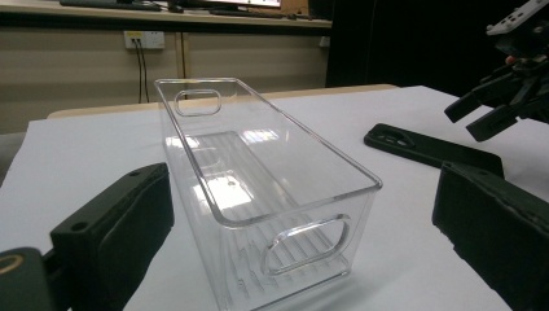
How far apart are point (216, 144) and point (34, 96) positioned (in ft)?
4.242

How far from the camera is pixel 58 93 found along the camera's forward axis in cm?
122.8

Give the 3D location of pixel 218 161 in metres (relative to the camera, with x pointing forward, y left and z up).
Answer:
(0.309, 0.061, -0.007)

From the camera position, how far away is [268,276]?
0.153 m

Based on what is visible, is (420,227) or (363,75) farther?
(363,75)

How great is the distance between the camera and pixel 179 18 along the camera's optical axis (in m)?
1.067

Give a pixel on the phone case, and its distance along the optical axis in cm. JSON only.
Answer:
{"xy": [430, 148], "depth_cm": 36.2}

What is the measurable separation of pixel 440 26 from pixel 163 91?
4.780 ft

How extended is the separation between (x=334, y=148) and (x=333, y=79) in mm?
1486

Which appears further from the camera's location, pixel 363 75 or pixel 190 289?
pixel 363 75

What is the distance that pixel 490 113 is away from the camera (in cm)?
29.5

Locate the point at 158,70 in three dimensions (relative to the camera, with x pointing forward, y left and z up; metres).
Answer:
(1.418, 0.585, 0.428)

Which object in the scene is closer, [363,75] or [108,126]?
[108,126]

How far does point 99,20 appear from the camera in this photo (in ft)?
2.982

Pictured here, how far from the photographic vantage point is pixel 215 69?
1.602 meters

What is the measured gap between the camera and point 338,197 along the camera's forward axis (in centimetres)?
14.9

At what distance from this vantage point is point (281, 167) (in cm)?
27.3

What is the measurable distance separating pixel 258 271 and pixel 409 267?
12.0 cm
